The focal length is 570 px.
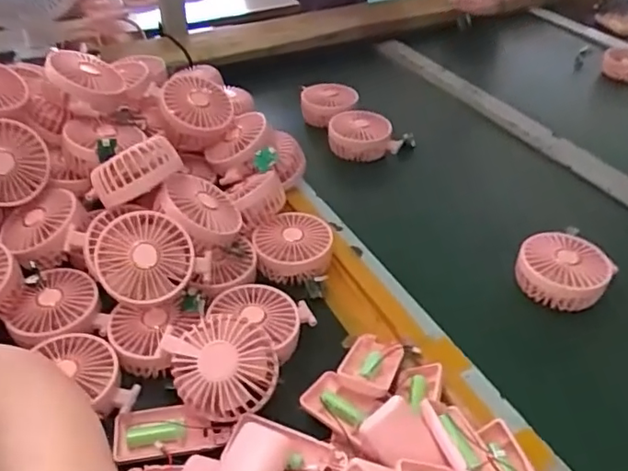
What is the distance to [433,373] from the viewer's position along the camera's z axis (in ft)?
1.719

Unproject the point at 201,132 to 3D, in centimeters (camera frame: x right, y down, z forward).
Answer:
(-13.3, -12.3, 67.3)

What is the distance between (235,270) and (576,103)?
88.5cm

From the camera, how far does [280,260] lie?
61.0cm

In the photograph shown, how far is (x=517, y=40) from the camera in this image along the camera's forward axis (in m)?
1.226

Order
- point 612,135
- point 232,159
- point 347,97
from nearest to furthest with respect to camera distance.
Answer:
point 232,159
point 347,97
point 612,135

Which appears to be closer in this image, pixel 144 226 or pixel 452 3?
pixel 144 226

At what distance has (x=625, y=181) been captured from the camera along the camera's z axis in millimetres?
770

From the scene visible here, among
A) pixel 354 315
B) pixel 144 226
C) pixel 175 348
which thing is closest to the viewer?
pixel 175 348

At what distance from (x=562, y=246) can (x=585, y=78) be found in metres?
0.638

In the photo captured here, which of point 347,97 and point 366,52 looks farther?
point 366,52

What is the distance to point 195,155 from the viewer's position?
738 mm

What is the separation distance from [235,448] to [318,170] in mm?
539

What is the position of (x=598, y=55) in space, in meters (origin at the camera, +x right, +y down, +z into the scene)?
(0.510, -0.324, 1.064)

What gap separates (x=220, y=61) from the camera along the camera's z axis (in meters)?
1.016

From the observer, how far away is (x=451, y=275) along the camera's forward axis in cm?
96.2

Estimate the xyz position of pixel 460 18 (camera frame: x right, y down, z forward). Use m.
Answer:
(0.290, -0.431, 1.162)

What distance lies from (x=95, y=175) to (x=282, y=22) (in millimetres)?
663

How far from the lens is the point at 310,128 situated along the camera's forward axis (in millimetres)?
910

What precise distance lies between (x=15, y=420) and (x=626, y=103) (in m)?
1.127

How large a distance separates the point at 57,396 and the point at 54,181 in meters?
0.372

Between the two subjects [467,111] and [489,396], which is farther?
[467,111]

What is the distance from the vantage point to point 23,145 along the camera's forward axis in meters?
0.578
